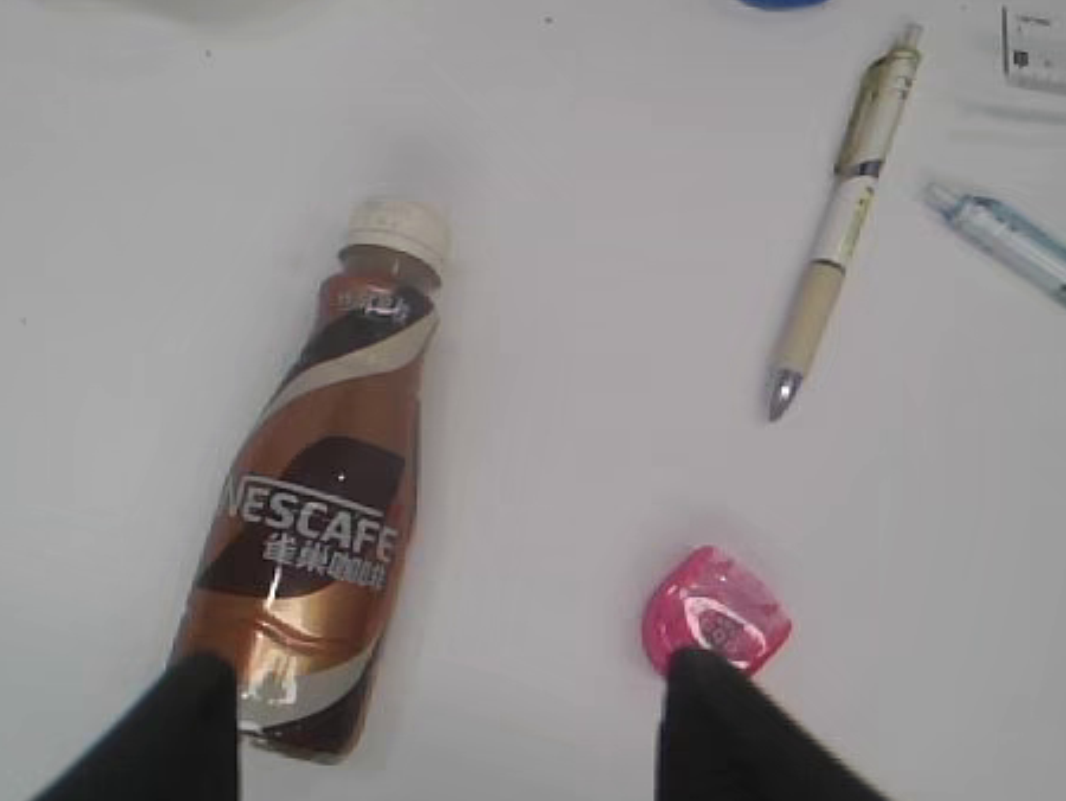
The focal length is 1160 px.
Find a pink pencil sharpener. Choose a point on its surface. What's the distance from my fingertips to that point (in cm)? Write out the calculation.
Where the fingertips would meet: pixel (446, 735), depth: about 12.0 cm
Pink pencil sharpener: pixel (721, 617), depth: about 34.7 cm
Forward = object depth - fingertip depth = 34.7 - 12.0 = 22.7 cm
Right of the fingertips: about 8.6 cm
Down from the fingertips: about 2.4 cm
Total distance = sqrt(forward^2 + right^2 + down^2) = sqrt(22.7^2 + 8.6^2 + 2.4^2) = 24.4 cm
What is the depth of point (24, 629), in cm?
36.0
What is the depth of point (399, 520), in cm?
32.4
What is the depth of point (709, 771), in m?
0.099
